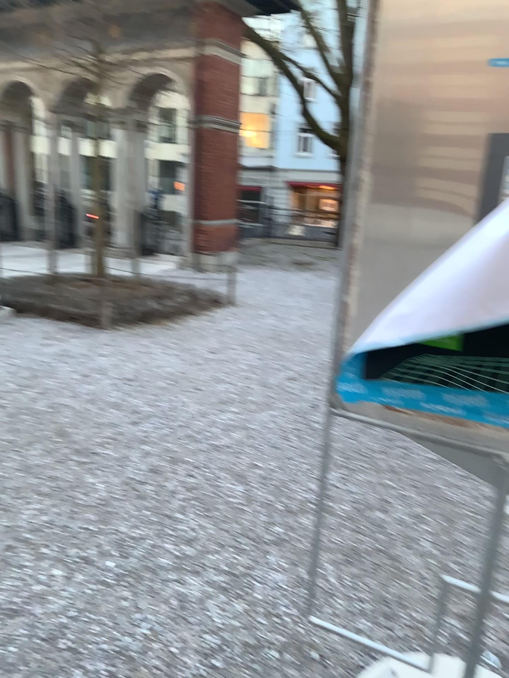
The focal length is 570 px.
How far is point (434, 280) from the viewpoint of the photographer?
1.25 metres

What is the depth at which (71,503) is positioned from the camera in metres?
2.79

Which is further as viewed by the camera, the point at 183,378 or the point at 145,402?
the point at 183,378

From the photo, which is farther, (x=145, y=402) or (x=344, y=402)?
(x=145, y=402)

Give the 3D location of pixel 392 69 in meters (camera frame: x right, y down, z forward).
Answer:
(0.32, -0.61, 1.32)

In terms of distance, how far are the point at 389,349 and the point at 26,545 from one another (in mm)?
1892

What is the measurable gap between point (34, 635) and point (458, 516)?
1971mm

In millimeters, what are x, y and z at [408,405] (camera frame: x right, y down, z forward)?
(405, 193, 1478)

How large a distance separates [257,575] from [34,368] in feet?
10.7

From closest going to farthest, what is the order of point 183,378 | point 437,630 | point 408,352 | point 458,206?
point 458,206 → point 408,352 → point 437,630 → point 183,378

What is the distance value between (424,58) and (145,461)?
2.62 metres

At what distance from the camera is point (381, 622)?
6.79 feet

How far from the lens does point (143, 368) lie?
4973 millimetres

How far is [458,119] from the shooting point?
4.19 ft

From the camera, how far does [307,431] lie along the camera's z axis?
3822 millimetres

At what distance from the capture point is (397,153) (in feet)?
4.45

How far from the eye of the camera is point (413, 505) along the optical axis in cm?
291

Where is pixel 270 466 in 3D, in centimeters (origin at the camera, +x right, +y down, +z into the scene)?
(10, 78, 329)

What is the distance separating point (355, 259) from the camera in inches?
57.5

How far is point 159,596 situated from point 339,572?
2.46ft

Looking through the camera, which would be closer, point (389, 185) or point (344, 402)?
point (389, 185)

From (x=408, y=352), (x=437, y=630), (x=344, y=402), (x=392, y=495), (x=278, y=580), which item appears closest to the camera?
(x=408, y=352)

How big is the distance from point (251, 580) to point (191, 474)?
946mm
